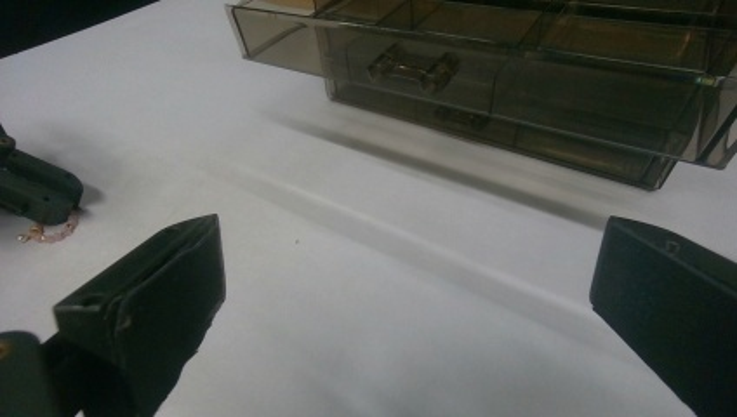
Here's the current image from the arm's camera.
At what distance from the camera does point 270,190 appear?
Around 23.8 cm

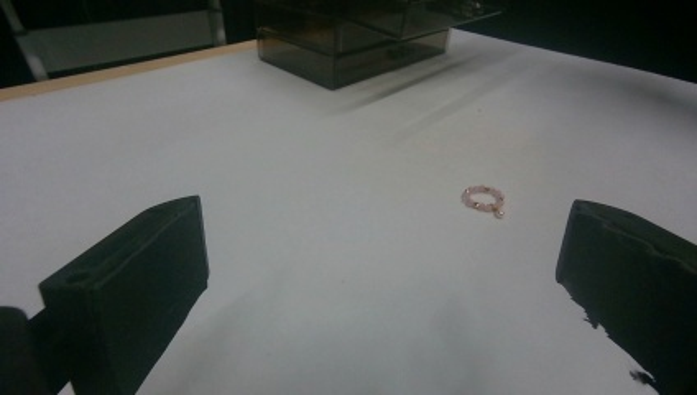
At what distance from the camera does point 143,55 appear?
Around 155.8 cm

